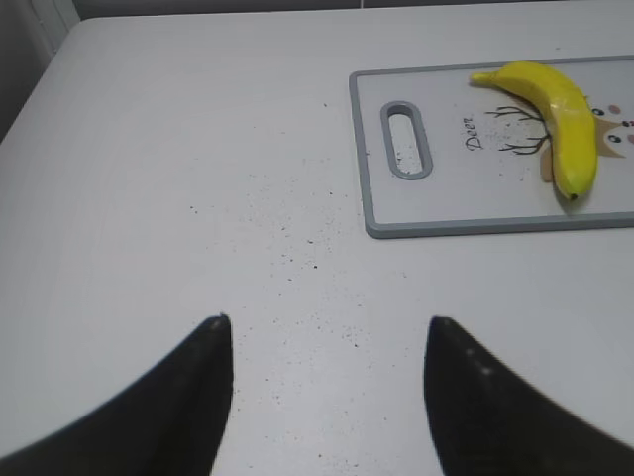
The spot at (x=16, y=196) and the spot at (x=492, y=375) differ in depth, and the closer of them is the spot at (x=492, y=375).
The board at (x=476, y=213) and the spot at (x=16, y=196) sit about 41.3 centimetres from each other.
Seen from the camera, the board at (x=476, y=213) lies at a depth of 41.0 centimetres.
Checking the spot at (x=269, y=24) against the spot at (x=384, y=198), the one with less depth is the spot at (x=384, y=198).
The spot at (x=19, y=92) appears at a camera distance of 61.5 centimetres.
